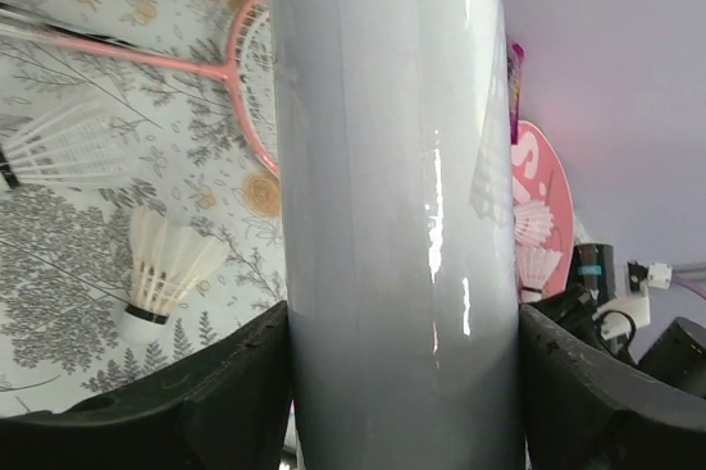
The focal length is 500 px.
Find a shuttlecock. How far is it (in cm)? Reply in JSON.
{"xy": [174, 256], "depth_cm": 32.4}
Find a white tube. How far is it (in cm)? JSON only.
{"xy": [391, 74], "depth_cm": 10.4}
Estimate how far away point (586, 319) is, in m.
0.43
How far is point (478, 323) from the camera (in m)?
0.11
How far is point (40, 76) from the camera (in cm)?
30.6
